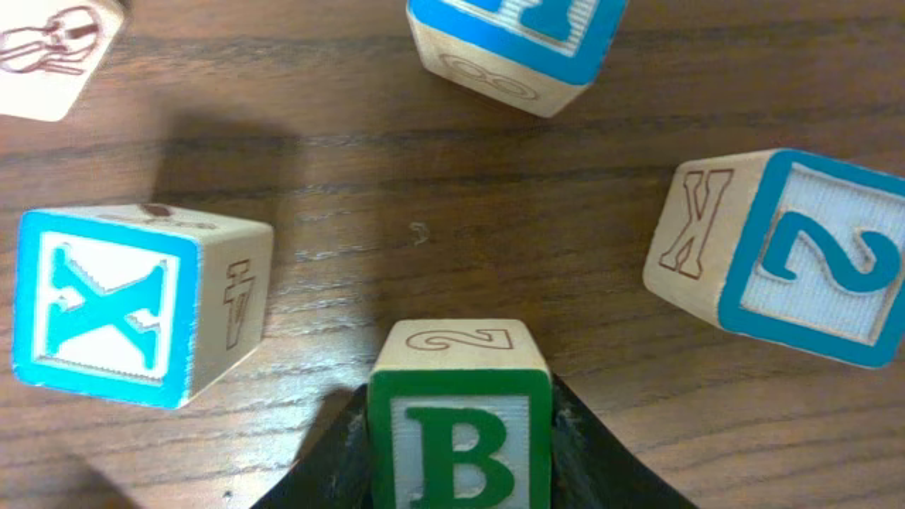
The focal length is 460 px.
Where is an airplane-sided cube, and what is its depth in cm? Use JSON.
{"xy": [460, 390], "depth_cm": 7.6}
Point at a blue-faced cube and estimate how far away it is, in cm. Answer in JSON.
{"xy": [774, 256], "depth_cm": 7.0}
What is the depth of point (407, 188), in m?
0.102
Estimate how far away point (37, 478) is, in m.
0.112
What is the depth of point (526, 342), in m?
0.089
